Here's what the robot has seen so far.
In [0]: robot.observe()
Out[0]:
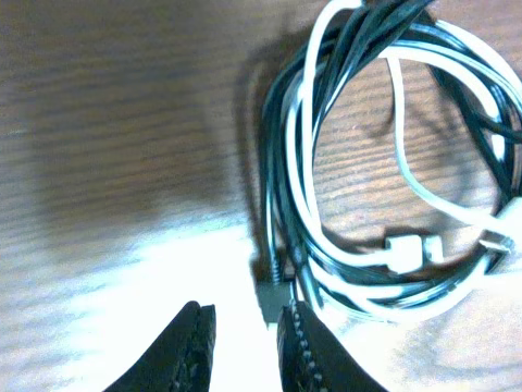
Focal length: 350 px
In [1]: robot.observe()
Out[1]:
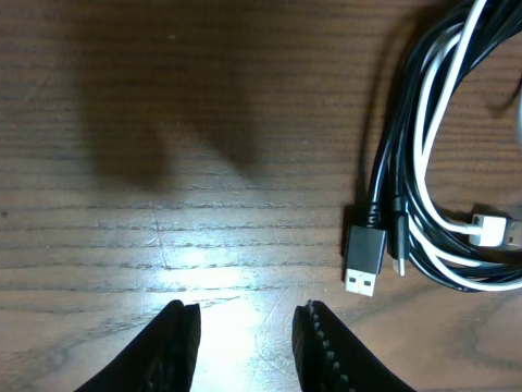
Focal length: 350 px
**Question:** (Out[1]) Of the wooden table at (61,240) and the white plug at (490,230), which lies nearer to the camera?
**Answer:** The wooden table.

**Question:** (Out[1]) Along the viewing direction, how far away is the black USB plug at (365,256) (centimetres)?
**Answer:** 14.5cm.

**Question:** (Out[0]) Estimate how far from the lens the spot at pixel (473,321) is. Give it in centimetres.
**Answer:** 18.0cm.

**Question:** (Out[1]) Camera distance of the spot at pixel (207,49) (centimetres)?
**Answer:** 11.6cm.

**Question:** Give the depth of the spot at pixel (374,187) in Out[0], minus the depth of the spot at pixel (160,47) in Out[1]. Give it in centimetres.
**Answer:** 3.6cm.

